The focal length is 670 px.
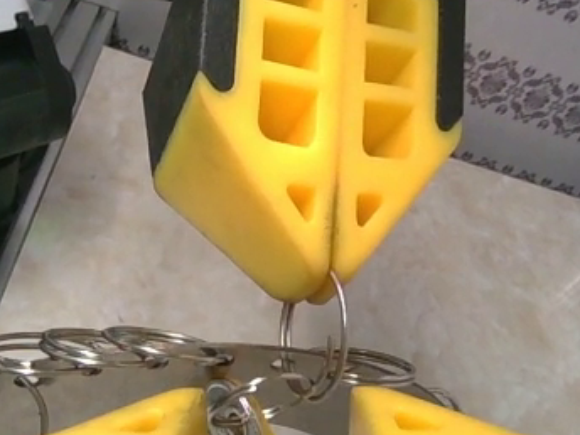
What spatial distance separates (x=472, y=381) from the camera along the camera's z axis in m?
0.534

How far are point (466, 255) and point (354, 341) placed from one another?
181 millimetres

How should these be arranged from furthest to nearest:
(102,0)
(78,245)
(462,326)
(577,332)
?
(102,0)
(577,332)
(462,326)
(78,245)

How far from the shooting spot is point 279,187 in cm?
10.7

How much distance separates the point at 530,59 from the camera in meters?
0.742

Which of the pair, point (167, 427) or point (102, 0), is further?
point (102, 0)

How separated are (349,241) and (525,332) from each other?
53.3 centimetres

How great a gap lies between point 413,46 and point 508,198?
0.654m

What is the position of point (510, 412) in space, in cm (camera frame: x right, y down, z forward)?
(17.0, 15.0, 52.7)

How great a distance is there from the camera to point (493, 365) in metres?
0.554

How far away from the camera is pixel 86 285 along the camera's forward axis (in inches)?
17.86

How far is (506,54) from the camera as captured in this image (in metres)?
0.738

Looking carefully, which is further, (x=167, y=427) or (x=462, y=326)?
(x=462, y=326)

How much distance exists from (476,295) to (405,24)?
20.22 inches

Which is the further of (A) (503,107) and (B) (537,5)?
(A) (503,107)

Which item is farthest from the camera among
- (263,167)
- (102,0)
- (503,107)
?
(503,107)

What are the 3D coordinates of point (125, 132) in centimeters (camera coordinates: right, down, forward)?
(-14.3, -7.4, 57.2)

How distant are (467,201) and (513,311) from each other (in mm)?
139

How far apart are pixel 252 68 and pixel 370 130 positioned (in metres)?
0.026

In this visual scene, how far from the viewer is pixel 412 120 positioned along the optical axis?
0.390 feet

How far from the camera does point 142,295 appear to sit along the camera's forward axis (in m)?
0.466

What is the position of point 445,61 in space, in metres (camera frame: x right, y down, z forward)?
(0.029, -0.029, 0.123)

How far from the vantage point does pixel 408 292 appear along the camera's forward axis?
57.4 cm
